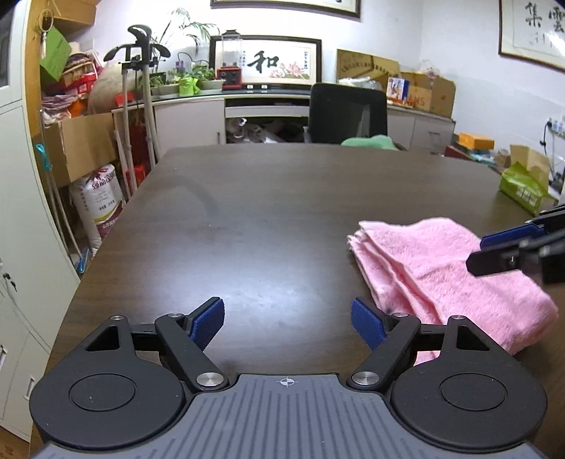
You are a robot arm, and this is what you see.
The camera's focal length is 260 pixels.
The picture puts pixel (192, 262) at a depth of 0.230 m.
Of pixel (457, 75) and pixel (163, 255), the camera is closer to pixel (163, 255).
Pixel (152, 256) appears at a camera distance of 0.231 m.
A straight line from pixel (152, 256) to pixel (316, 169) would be 0.314 m long.
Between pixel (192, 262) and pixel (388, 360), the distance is 0.202 m.
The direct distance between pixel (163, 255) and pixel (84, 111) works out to 1.854 m.
